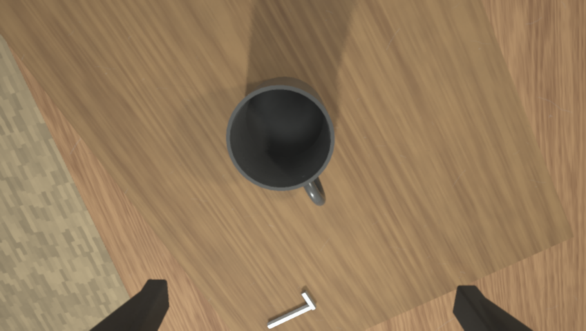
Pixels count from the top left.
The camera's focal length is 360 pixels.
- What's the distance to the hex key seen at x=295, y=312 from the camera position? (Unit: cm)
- That's 43.2 cm.
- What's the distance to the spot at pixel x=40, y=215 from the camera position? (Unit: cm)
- That's 139.1 cm.
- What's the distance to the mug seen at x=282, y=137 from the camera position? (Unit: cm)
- That's 36.8 cm.
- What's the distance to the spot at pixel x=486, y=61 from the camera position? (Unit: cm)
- That's 34.7 cm.
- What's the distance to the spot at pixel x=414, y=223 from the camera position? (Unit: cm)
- That's 40.0 cm.
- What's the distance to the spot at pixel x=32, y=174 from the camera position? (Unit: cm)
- That's 133.9 cm.
